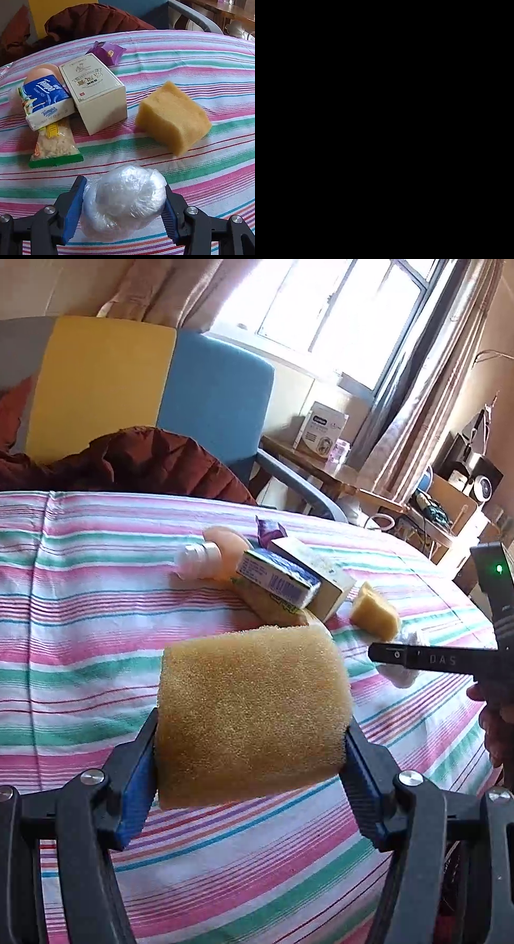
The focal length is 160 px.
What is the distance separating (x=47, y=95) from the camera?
0.493ft

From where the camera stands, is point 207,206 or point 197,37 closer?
point 207,206

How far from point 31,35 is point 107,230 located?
1008 millimetres

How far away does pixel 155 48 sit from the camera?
28.6cm

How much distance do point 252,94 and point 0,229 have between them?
338mm

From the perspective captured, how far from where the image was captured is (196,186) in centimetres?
13.5

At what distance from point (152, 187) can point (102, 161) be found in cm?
8.4

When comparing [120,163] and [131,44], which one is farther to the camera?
[131,44]

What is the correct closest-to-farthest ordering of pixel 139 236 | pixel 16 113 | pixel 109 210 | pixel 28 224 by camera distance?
pixel 28 224 < pixel 109 210 < pixel 139 236 < pixel 16 113

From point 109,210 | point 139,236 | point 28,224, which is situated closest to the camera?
point 28,224

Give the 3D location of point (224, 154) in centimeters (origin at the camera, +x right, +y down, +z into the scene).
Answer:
(10.9, 2.9, 15.2)

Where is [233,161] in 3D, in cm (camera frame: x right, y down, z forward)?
(12.0, 3.5, 14.6)

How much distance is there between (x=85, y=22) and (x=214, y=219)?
0.57 meters

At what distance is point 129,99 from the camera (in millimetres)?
209

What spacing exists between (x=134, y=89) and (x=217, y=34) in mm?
359

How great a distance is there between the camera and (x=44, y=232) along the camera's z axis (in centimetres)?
5.4

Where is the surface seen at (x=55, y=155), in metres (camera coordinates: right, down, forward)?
(-0.073, 0.028, 0.148)

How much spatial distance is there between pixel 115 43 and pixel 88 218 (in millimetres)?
326

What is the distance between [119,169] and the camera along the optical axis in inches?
3.63

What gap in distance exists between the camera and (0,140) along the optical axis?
0.18 m

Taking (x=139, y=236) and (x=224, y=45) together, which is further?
(x=224, y=45)

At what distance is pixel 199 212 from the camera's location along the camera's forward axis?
0.07 m

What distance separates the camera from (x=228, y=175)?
138mm
